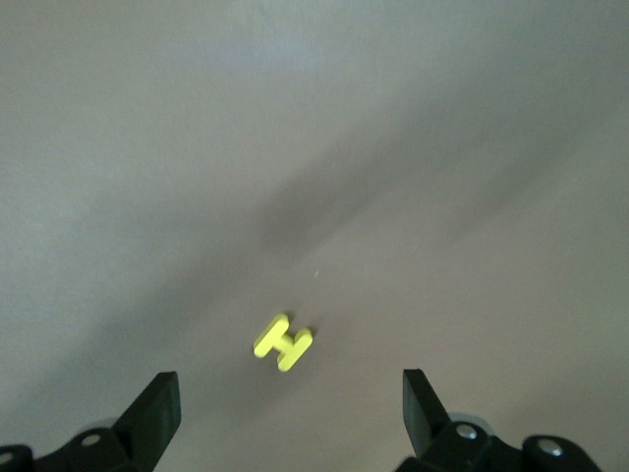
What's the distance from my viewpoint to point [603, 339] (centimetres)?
Looks like 30.6 cm.
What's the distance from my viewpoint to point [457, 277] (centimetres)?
Looks like 26.8 cm.
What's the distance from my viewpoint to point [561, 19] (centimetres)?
Looks like 22.5 cm.
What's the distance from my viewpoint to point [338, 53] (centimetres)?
Looks like 21.3 cm.
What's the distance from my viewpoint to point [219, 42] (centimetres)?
Looks like 20.3 cm.
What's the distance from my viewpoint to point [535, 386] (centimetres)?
Looks like 31.1 cm.
